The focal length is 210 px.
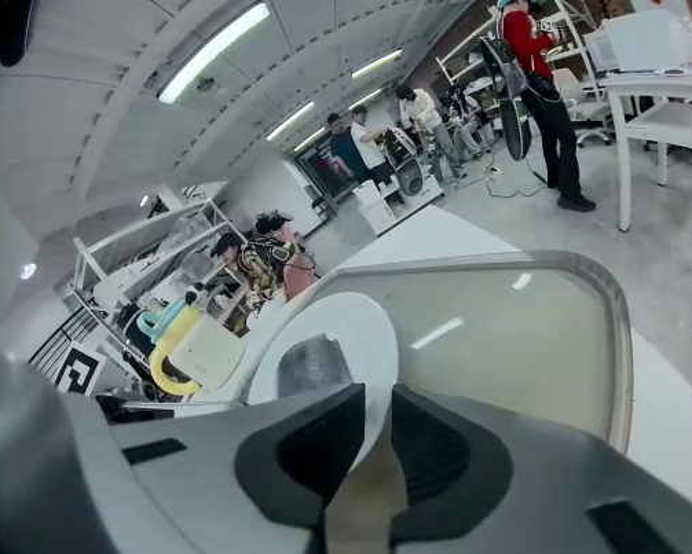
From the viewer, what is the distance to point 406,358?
0.15 m

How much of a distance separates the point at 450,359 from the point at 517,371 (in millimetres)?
45

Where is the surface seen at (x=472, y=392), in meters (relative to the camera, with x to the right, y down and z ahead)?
(0.072, 0.069, 0.097)

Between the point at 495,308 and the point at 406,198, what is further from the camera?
the point at 406,198

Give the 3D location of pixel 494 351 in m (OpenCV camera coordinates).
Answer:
(0.093, 0.048, 0.107)

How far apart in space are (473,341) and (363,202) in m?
2.57

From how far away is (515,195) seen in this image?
1.48m

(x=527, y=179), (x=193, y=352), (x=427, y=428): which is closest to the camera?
(x=427, y=428)

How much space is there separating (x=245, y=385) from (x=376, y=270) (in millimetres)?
252

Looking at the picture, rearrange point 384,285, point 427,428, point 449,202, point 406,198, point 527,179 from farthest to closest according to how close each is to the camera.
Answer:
point 406,198 → point 449,202 → point 527,179 → point 384,285 → point 427,428

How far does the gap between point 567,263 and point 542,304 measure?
4.7cm

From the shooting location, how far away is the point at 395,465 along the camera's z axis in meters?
0.10

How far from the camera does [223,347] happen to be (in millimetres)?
366

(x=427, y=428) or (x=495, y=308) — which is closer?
(x=427, y=428)

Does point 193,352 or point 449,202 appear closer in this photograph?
point 193,352

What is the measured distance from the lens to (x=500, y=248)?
0.17m

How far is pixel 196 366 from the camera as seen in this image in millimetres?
301

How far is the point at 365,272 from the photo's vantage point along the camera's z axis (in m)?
0.31

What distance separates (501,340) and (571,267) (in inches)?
3.37

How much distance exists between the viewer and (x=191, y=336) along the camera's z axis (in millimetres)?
319

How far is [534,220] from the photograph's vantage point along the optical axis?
3.739 ft

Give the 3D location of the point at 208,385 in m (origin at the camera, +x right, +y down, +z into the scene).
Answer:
(-0.245, 0.184, 0.313)

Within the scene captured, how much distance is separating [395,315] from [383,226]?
2.50 metres
